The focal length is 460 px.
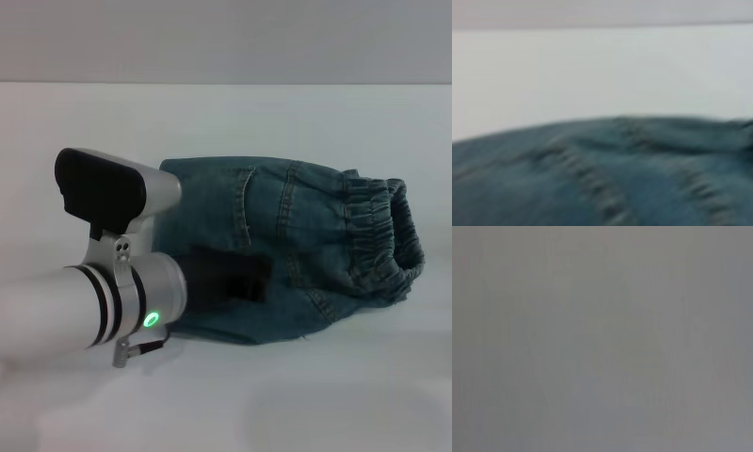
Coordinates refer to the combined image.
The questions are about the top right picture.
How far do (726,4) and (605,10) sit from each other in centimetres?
18.1

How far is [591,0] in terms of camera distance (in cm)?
45.2

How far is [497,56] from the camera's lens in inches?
13.95

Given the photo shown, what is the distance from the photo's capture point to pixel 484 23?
393 millimetres

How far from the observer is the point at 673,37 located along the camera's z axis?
48.2 centimetres

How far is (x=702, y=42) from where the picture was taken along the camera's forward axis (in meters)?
0.496

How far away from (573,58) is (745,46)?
229 millimetres

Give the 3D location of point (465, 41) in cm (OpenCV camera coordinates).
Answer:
(-10.4, -5.4, 35.9)

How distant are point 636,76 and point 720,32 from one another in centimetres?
19.1

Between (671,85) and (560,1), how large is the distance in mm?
130

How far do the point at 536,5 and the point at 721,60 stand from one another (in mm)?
191

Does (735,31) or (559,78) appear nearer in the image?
(559,78)

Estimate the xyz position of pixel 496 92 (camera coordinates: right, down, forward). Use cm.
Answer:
(-7.2, -1.4, 31.4)

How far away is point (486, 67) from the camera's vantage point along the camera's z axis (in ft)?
1.106

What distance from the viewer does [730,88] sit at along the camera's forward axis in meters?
0.424

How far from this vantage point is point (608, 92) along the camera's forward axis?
0.356 meters

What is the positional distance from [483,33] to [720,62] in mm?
231

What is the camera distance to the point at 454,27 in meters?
0.379

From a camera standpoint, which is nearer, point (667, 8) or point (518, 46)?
point (518, 46)

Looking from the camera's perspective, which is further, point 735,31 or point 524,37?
point 735,31

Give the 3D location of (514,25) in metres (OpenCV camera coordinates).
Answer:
(-0.076, -0.076, 0.409)
